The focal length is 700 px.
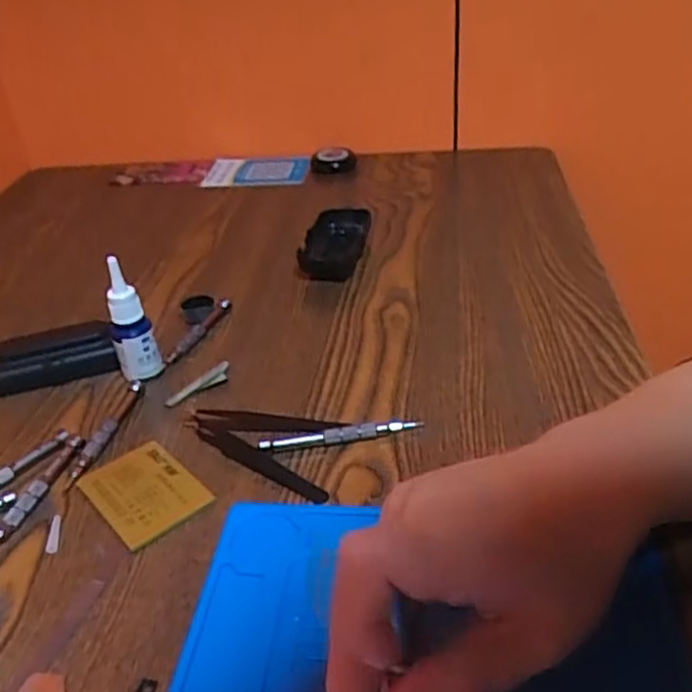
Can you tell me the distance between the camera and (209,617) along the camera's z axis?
0.344 metres

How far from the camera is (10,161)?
1129 millimetres

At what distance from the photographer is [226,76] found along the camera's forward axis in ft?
2.478

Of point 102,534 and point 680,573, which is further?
point 102,534

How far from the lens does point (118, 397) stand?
50.0 centimetres

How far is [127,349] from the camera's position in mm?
508

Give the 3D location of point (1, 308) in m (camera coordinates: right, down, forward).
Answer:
(-0.319, -0.035, 0.644)

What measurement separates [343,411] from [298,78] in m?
0.431

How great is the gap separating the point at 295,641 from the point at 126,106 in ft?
2.560

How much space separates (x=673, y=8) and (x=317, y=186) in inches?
17.20

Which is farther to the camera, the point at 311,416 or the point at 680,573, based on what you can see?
the point at 311,416

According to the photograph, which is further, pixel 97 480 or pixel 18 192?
pixel 18 192

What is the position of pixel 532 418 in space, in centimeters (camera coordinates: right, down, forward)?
(12.1, 4.7, 45.1)

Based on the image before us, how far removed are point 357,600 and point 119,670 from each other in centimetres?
17.9

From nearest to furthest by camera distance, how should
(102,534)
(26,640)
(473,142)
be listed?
1. (26,640)
2. (102,534)
3. (473,142)

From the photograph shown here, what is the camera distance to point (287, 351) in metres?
0.542

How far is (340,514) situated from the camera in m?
0.393

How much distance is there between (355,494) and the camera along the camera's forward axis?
16.02 inches

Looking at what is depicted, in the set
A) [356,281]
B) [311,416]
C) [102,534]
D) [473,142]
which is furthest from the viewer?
[473,142]

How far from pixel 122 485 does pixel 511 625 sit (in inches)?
10.43

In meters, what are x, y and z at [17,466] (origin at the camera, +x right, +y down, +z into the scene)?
(-0.209, 0.077, 0.443)

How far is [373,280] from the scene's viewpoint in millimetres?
612
